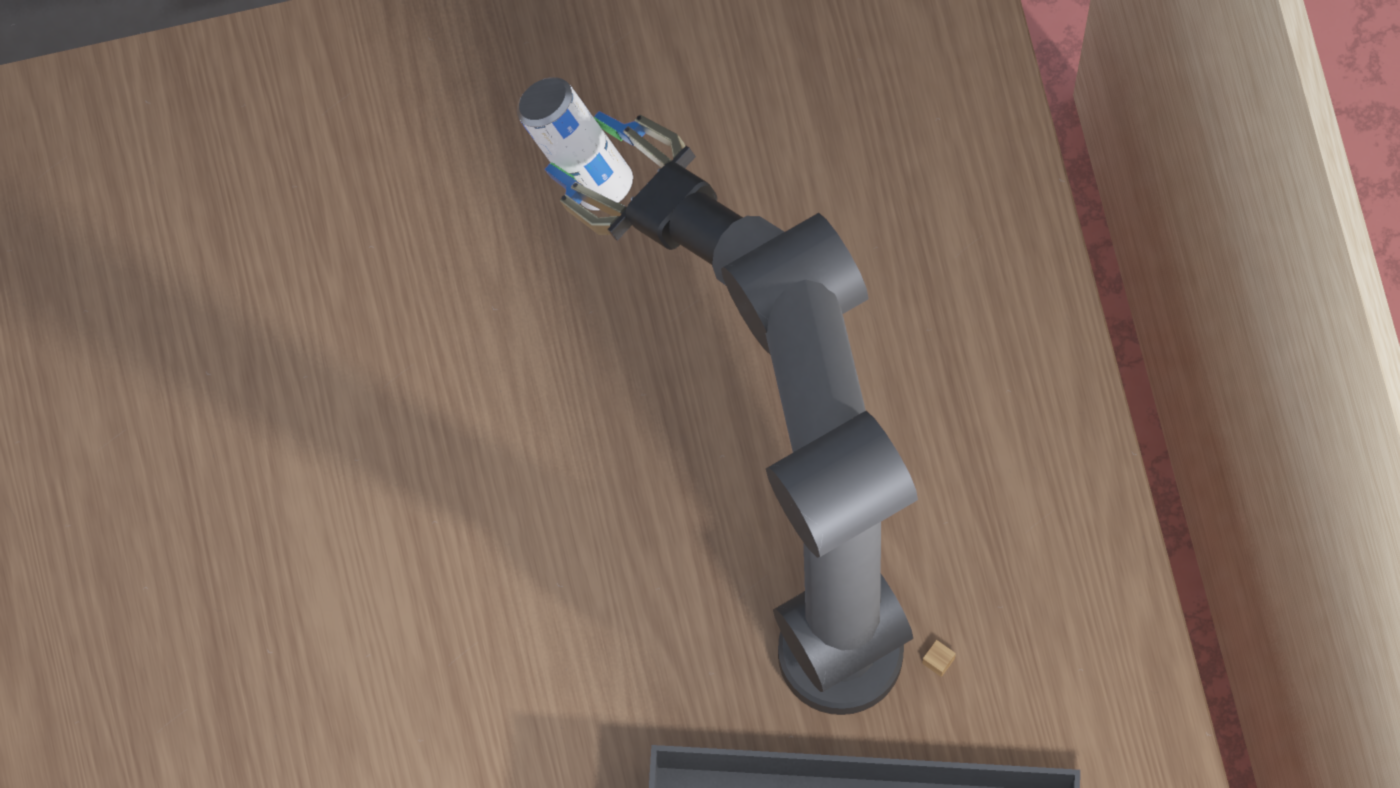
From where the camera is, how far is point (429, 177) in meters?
5.518

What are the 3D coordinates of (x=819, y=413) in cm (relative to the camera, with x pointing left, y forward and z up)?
(-9.8, 489.0, -1.6)

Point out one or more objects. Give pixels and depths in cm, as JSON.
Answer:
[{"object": "can", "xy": [573, 138], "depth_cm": 519.4}]

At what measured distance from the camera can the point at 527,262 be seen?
5496mm

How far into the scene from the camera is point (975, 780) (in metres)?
5.337

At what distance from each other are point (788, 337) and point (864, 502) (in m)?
0.185

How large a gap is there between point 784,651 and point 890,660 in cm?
9.5

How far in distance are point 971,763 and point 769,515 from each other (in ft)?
1.024

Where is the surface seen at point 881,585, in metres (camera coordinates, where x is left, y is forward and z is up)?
(-0.159, 5.247, -0.168)

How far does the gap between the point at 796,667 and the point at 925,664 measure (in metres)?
0.121

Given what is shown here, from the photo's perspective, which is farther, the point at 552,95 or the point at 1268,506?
the point at 1268,506

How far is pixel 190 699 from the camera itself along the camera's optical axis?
17.670 feet

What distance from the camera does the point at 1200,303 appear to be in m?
5.893

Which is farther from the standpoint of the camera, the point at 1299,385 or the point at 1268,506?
the point at 1268,506

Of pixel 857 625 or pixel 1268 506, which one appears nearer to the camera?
pixel 857 625

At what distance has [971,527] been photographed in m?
5.427

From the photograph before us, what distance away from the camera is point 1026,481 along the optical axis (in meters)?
5.439

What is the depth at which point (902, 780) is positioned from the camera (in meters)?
5.355
